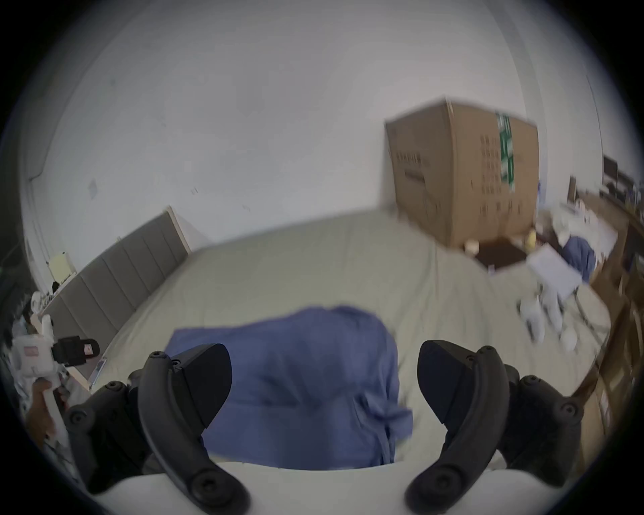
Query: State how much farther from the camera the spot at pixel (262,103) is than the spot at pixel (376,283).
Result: Roughly 27.3 centimetres farther from the camera.
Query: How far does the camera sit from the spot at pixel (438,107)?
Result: 39.1 centimetres, roughly.
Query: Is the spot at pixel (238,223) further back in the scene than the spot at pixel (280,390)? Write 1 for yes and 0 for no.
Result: 1
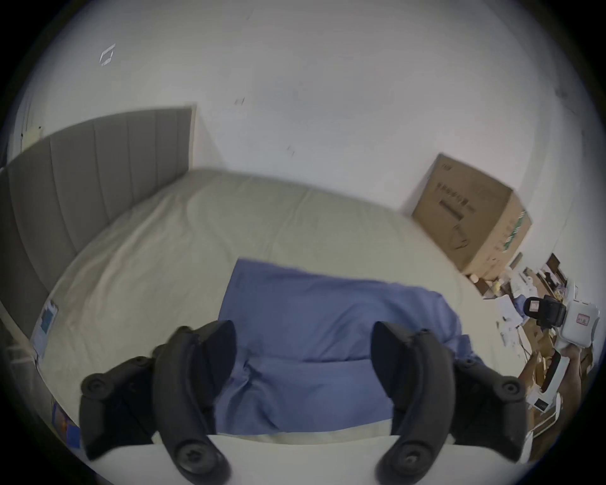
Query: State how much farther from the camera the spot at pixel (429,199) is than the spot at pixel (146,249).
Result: Roughly 64.2 centimetres farther from the camera.
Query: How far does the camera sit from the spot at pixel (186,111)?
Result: 62.5 centimetres, roughly.
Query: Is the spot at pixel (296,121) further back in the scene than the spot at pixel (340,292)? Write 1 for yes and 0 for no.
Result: 1
